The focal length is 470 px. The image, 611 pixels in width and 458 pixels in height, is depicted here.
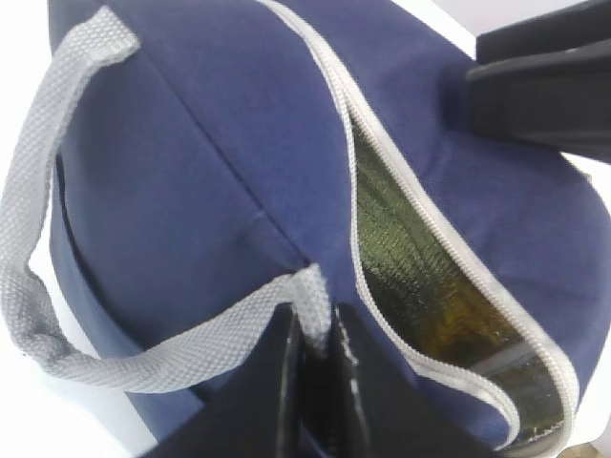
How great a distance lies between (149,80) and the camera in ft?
0.378

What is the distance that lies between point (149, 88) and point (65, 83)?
22mm

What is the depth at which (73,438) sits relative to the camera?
24.4cm

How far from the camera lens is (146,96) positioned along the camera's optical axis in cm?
11.6

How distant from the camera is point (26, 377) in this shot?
252mm

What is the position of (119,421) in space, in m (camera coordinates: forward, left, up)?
(0.255, 0.100, -0.112)

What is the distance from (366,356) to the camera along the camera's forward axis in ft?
0.281

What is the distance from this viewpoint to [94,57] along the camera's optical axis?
0.115 m

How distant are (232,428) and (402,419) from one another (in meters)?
0.026

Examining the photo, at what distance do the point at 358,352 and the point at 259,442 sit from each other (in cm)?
2.6

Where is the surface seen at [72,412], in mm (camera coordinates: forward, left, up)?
(251, 124, -105)

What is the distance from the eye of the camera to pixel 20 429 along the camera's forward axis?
0.237 meters

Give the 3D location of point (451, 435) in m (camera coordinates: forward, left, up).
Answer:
(0.068, -0.021, -0.032)

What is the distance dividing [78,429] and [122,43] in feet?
0.709

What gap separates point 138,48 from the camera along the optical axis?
0.379ft

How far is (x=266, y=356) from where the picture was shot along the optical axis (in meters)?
0.088
